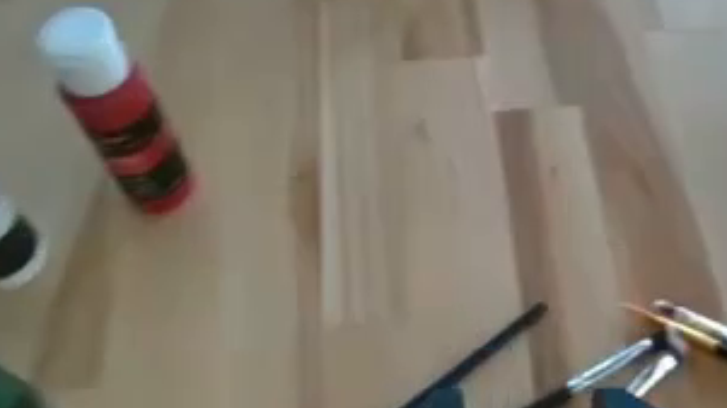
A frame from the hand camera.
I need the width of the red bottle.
3.0 cm
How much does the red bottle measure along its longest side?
10.1 cm
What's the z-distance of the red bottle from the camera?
30.4 cm
